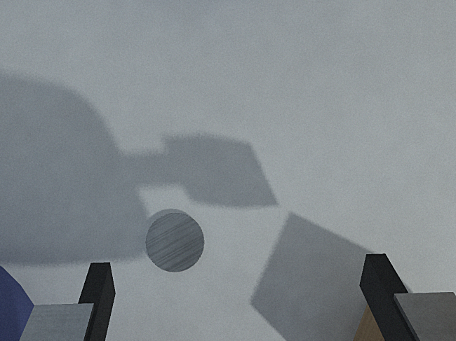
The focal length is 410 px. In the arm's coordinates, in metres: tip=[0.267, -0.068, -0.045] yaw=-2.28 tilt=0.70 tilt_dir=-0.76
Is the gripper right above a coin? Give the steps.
Coin: at (175, 242)
Going straight down, the gripper lands at: (228, 265)
Offset right in the image: about -0.021 m
Offset up in the image: about 0.009 m
Image right, in the arm's axes = (cos(yaw), sin(yaw)) = (cos(-2.28), sin(-2.28)) = (-0.651, -0.759)
Image up, in the arm's axes = (-sin(yaw), cos(yaw)) = (0.759, -0.651)
Move = offset right * image right + offset up * image up = -0.021 * (-0.651, -0.759) + 0.009 * (0.759, -0.651) = (0.021, 0.010) m
Goal = tip + move = (0.267, -0.068) + (0.021, 0.010) = (0.288, -0.058) m
Length of the move = sqrt(0.021^2 + 0.010^2) = 0.023 m
Lined up (within 0.02 m)? 0.023 >= 0.02, so no
